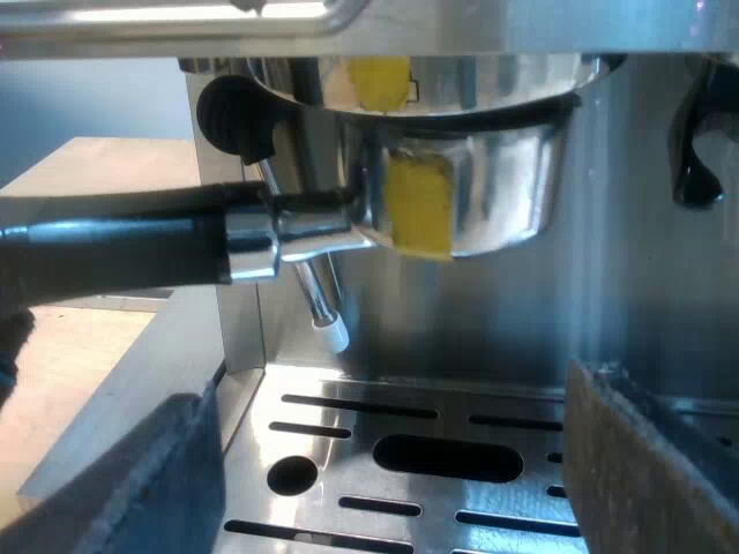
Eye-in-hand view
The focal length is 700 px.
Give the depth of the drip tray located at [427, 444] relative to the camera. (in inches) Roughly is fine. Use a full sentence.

The camera is separated from the drip tray located at [427, 444] by 11 inches.

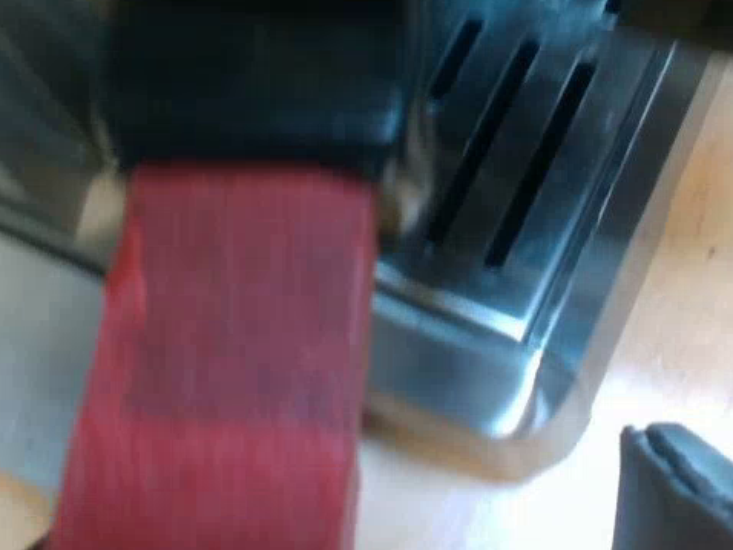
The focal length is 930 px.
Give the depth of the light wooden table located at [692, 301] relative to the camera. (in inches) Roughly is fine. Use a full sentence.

The camera is separated from the light wooden table located at [692, 301] by 11 inches.

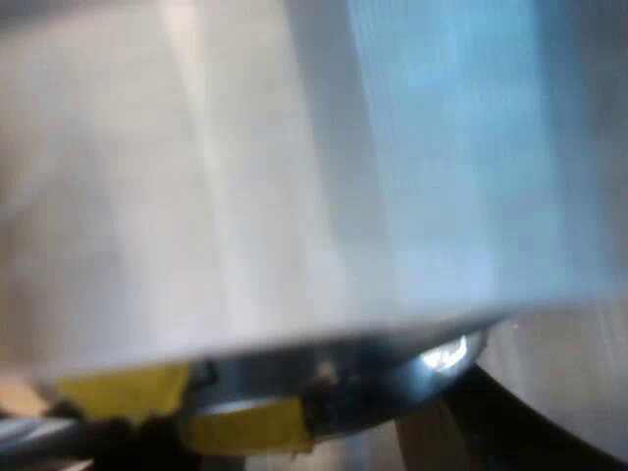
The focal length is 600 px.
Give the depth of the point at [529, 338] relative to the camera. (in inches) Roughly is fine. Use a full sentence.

The camera is separated from the point at [529, 338] by 15 inches.

